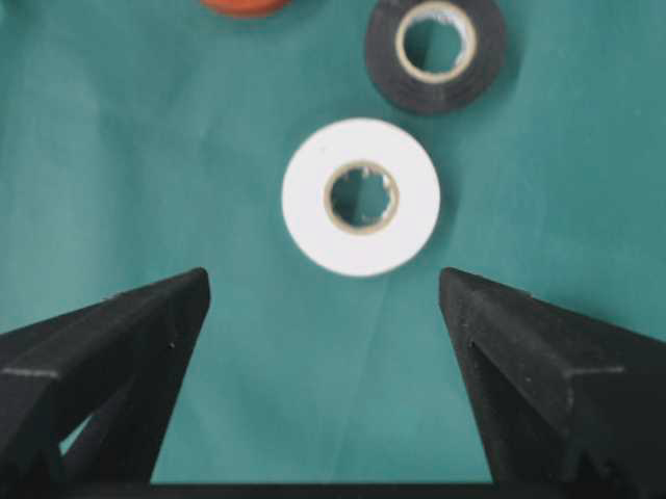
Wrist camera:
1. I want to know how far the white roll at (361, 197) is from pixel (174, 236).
Roughly 9.6 cm in a straight line.
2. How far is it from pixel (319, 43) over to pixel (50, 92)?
Around 13.4 cm.
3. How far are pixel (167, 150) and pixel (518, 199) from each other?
roughly 17.6 cm
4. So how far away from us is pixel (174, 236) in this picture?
Somewhere near 34.0 cm.
